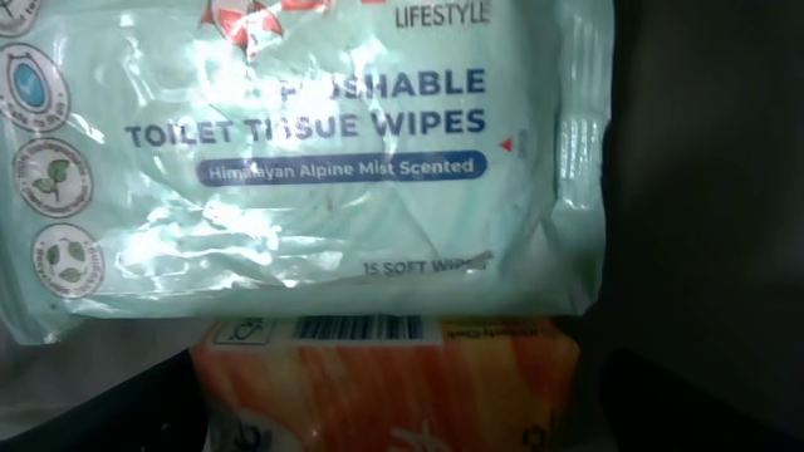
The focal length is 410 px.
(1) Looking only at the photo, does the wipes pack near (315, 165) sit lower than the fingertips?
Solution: no
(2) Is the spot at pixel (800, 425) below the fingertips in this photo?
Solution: yes
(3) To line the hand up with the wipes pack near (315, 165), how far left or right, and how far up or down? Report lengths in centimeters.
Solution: left by 1.4, then up by 5.1
